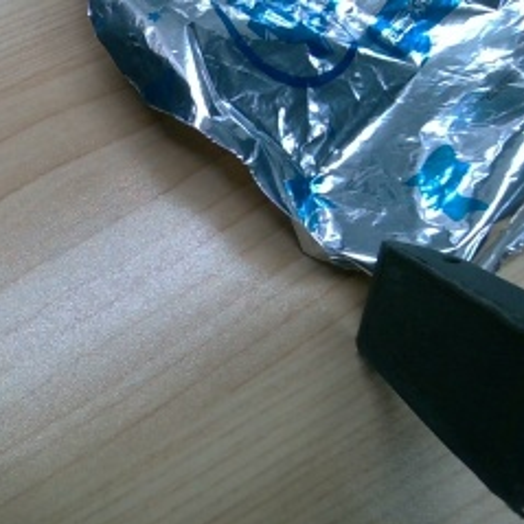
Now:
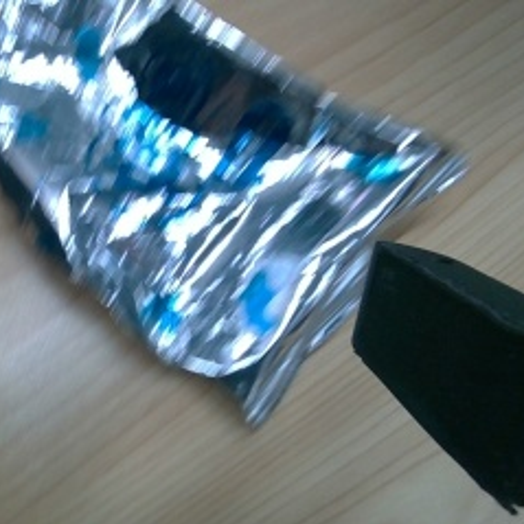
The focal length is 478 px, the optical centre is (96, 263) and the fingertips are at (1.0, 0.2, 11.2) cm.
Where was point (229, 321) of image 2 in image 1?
[400, 205]
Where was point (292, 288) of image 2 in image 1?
[497, 162]
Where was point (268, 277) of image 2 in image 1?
[454, 152]
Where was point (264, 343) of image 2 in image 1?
[456, 232]
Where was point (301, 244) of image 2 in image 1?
[498, 114]
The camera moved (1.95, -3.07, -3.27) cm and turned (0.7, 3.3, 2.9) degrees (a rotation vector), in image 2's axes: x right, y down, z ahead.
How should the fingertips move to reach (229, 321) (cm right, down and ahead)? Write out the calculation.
Match in image 1: (400, 205)
Lens distortion: small
With the camera's turn undone = (400, 205) rotated by (-0.7, -3.3, -2.9) degrees = (359, 199)
Disparity in x = 359 - 229 = 130 px
Pixels from centre = 359 - 96 = 263 px
Depth = (focal length · move right - pixels from centre · move ahead) / disparity = (478 · 1.95 - 263 · (-3.27)) / 130 = (932.1 - (-860.01)) / 130 = 1792.11 / 130 = 13.8 cm
Right of the camera = (x - centre x) · depth / focal length = (229 - 96) · 13.8 / 478 = 3.8 cm
Down from the camera = (y - centre y) · depth / focal length = (321 - 263) · 13.8 / 478 = 1.7 cm
Offset = (right, down, depth) - fingertips = (3.8, 1.7, 13.8) - (1.0, 0.2, 11.2) = (2.8, 1.5, 2.6) cm
Would the fingertips close on that exact spot? no
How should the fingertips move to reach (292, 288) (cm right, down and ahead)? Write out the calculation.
Match in image 1: (497, 162)
Lens distortion: small
With the camera's turn undone = (497, 162) rotated by (-0.7, -3.3, -2.9) degrees = (446, 154)
Disparity in x = 446 - 292 = 154 px
Pixels from centre = 446 - 96 = 350 px
Depth = (focal length · move right - pixels from centre · move ahead) / disparity = (478 · 1.95 - 350 · (-3.27)) / 154 = (932.1 - (-1144.5)) / 154 = 2076.6 / 154 = 13.5 cm
Right of the camera = (x - centre x) · depth / focal length = (292 - 96) · 13.5 / 478 = 5.5 cm
Down from the camera = (y - centre y) · depth / focal length = (288 - 263) · 13.5 / 478 = 0.7 cm
Offset = (right, down, depth) - fingertips = (5.5, 0.7, 13.5) - (1.0, 0.2, 11.2) = (4.5, 0.5, 2.3) cm
Would the fingertips close on that exact spot? no
